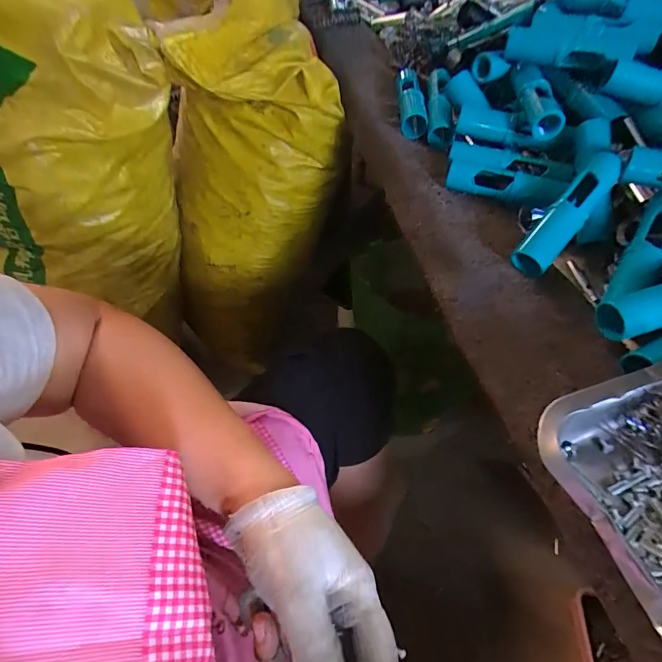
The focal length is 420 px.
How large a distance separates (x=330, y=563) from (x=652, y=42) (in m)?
0.549

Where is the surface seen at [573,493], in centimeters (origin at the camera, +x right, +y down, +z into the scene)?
(13.8, 9.3, 23.8)

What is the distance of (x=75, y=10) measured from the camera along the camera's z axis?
416mm

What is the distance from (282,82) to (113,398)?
45.1 centimetres

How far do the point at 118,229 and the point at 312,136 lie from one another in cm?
31.3

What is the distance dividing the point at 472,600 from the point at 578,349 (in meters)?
0.630

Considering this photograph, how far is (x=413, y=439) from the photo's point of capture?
0.926 meters

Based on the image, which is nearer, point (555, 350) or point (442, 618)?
point (555, 350)

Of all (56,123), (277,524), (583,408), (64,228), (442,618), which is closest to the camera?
(277,524)

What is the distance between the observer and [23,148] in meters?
0.460

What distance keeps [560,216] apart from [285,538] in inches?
12.92

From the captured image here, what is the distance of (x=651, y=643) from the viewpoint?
0.238 meters

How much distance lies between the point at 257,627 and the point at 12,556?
124 mm

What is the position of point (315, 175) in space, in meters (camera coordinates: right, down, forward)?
(-0.024, -0.242, 0.652)

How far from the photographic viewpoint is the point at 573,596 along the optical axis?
73.4cm

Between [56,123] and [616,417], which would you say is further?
[56,123]

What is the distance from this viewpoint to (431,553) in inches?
30.56

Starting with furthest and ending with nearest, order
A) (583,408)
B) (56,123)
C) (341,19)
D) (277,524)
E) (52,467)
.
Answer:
1. (341,19)
2. (56,123)
3. (583,408)
4. (277,524)
5. (52,467)

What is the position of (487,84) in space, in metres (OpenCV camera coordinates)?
(0.180, -0.283, 0.481)

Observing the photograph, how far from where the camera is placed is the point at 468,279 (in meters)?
0.374

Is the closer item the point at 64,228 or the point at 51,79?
the point at 51,79

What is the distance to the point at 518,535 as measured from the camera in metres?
0.787

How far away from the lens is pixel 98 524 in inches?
7.61
